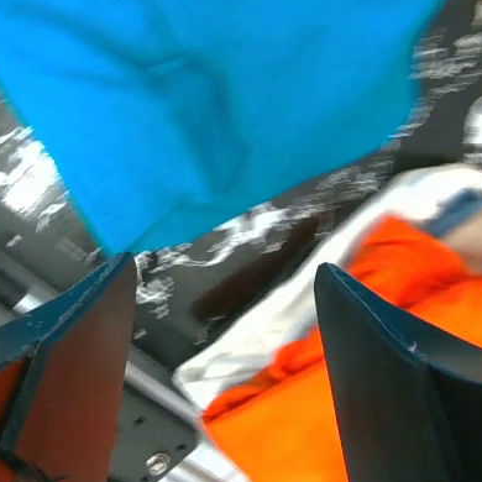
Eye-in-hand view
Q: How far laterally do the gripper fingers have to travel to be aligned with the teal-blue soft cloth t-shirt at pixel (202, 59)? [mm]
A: left: 12 mm
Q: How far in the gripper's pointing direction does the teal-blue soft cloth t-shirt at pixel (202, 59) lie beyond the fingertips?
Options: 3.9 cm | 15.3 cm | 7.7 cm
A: 15.3 cm
